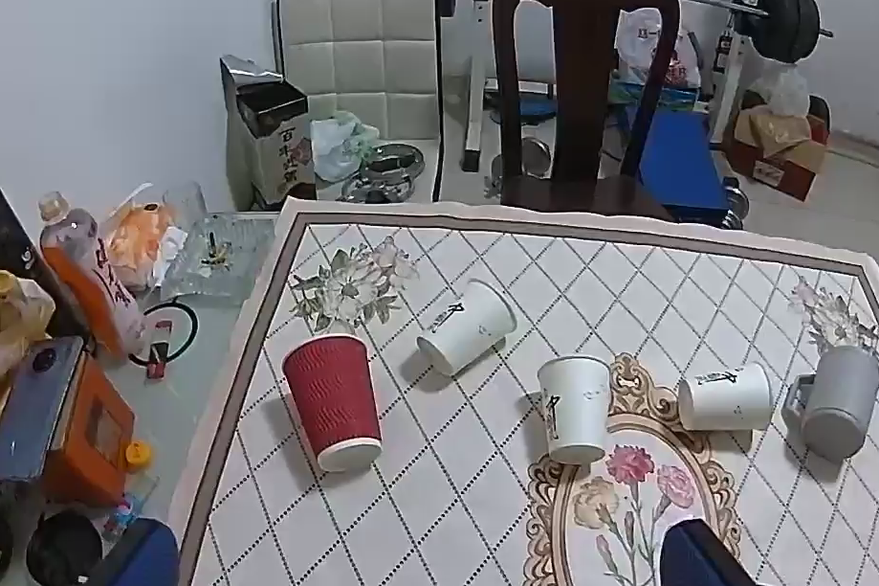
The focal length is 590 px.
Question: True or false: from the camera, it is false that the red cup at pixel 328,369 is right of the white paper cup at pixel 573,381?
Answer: True.

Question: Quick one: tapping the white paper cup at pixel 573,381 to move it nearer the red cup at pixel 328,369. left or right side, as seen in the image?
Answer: Right.

